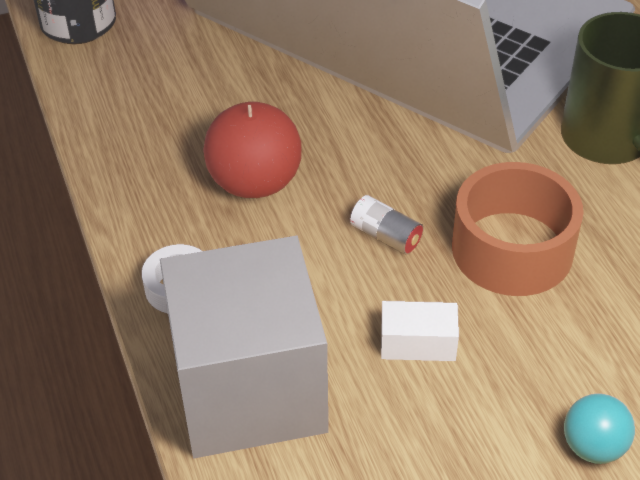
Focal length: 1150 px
The battery located at column 386, row 224 appears at a camera distance of 856 mm.
The range from the camera to the box located at column 247, row 345 is 687 mm.
By my estimate, the surface at column 55, row 6 is 1007 mm from the camera.
